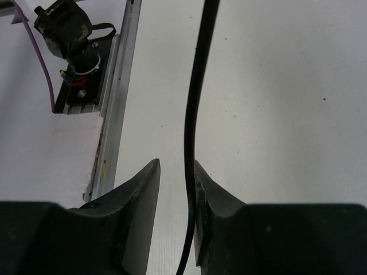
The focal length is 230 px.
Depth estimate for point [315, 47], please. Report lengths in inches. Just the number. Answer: 16.6
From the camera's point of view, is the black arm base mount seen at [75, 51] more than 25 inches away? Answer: No
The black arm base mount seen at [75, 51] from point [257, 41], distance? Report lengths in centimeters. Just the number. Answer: 36.5
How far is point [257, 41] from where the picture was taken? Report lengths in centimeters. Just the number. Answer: 45.8
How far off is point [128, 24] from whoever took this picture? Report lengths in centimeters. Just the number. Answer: 58.2
